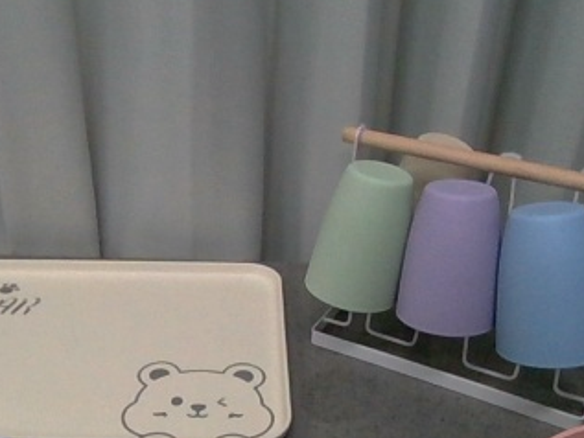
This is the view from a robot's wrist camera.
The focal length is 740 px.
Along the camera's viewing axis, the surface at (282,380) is 604mm out.
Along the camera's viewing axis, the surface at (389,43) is 745mm out.
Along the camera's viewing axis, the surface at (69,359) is 615mm out.
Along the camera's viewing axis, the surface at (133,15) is 687mm out.
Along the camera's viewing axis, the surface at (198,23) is 684mm out.
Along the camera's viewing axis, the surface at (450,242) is 569mm out.
